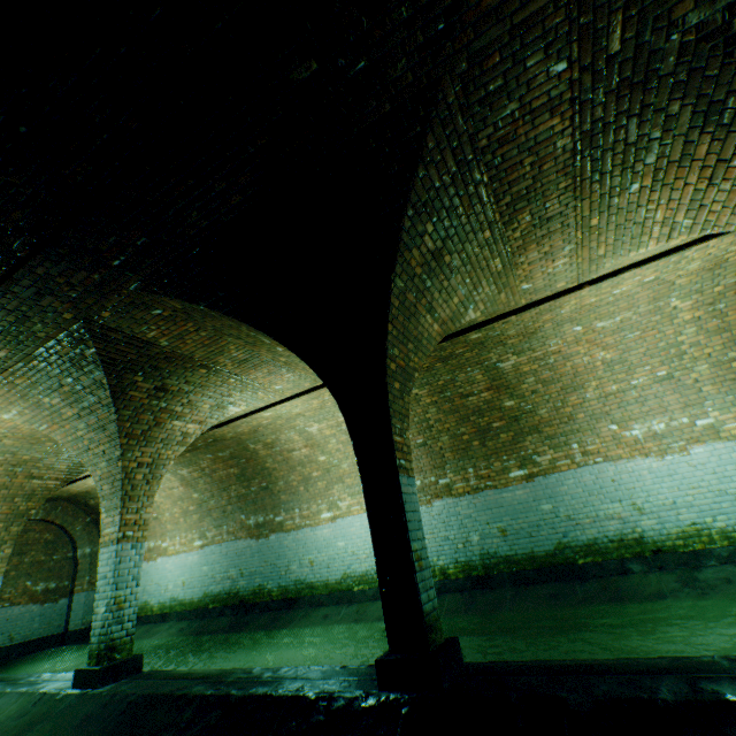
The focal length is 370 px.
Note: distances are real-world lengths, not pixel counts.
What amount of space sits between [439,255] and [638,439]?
19.0 feet

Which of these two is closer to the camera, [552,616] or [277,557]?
[552,616]

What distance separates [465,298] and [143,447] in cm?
592

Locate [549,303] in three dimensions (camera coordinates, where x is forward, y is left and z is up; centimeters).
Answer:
(605, -298, 107)

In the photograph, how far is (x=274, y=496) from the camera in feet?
35.1

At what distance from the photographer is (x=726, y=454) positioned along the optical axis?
6414 millimetres

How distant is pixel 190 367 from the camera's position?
20.4 feet

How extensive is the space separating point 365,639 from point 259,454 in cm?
536

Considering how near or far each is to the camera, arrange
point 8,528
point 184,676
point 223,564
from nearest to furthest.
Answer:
point 184,676
point 8,528
point 223,564

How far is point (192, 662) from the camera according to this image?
304 inches

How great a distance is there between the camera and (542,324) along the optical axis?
22.1ft

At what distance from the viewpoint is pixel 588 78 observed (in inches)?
120

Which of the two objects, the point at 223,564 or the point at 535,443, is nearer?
the point at 535,443

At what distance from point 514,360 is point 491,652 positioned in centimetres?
498

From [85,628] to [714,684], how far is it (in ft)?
56.6

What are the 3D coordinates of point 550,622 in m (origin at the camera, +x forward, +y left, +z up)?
(5.75, -2.85, -3.98)

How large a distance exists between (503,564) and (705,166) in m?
7.20

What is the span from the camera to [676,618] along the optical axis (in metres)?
5.09

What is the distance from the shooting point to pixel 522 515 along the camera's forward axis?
764 centimetres

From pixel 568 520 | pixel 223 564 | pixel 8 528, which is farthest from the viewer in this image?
pixel 223 564

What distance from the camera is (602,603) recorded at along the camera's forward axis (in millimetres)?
6035

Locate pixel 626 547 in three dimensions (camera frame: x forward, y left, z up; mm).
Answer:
(6695, -4697, -3274)

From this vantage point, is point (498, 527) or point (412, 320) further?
point (498, 527)
